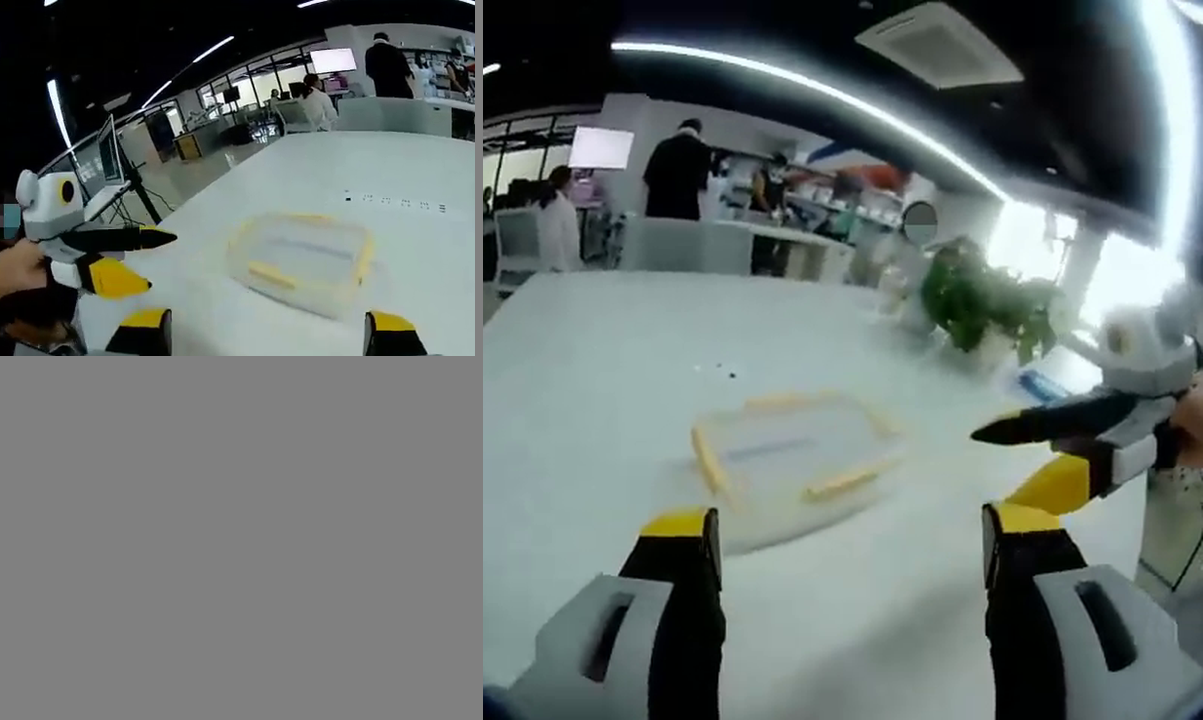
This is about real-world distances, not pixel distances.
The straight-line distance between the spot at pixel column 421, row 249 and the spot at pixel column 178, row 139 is 534cm.
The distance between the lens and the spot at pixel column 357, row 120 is 83cm.
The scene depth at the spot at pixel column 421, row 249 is 20cm.
